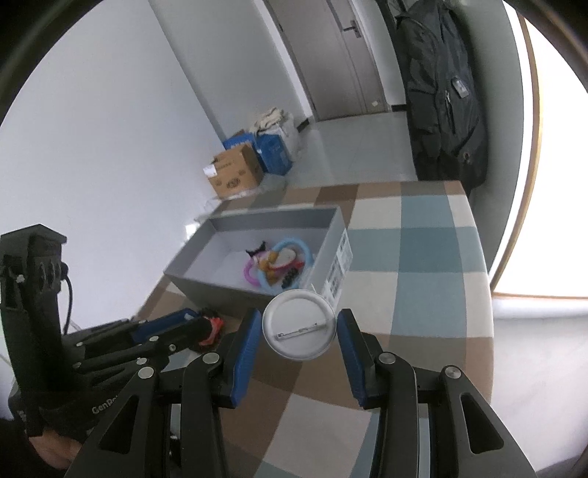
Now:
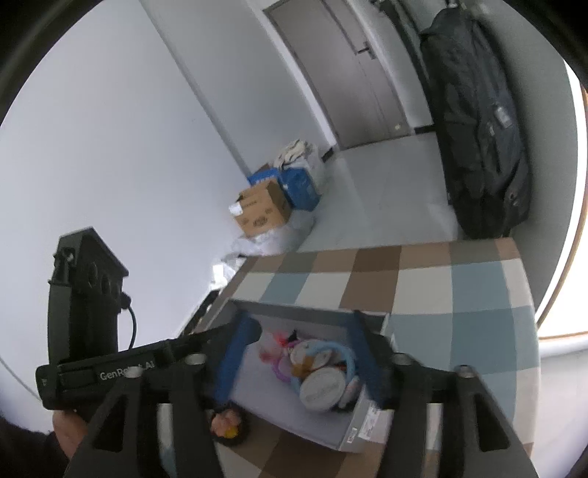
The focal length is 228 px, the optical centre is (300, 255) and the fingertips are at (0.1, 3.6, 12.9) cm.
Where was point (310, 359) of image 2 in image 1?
[274, 253]
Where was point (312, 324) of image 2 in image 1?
[277, 230]
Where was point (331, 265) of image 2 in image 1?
[298, 199]
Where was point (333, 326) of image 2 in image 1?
[294, 228]
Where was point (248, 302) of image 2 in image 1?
[222, 218]
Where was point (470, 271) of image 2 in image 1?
[419, 200]
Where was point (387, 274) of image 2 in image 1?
[345, 203]
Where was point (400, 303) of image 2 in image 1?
[355, 222]
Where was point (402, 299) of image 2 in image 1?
[357, 219]
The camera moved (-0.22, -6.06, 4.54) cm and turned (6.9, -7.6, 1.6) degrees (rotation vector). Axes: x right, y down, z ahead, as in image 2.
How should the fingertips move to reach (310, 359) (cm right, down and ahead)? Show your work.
Match in image 1: (274, 253)
Lens distortion: too large to triangulate
Depth ≈ 18.3 cm
Right of the camera ≈ 0.9 cm
Down from the camera ≈ 9.0 cm
From the fingertips = (right, down, depth) − fingertips = (0.9, 9.0, 18.3) − (0.1, 3.6, 12.9) = (0.8, 5.4, 5.4) cm
If I closed now, would that point be between the fingertips? no
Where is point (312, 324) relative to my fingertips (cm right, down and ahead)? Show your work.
Match in image 1: (277, 230)
Lens distortion: small
With the camera's turn undone = (277, 230) rotated by (-6.9, 7.6, -1.6) degrees = (307, 258)
Shift in y = 258 − 324 = -66 px
Pixels from centre = 258 − 255 = 3 px
Depth = (focal length × move down − pixels from centre × move ahead) / shift = (228 × (-6.06) − 3 × 4.54) / (-66) = (-1381.68 − 13.62) / (-66) = -1395.3 / (-66) = 21.1 cm
Right of the camera ≈ 1.1 cm
Down from the camera ≈ 6.6 cm
From the fingertips = (right, down, depth) − fingertips = (1.1, 6.6, 21.1) − (0.1, 3.6, 12.9) = (1.0, 3.0, 8.2) cm
If I closed now, would that point be between the fingertips? no
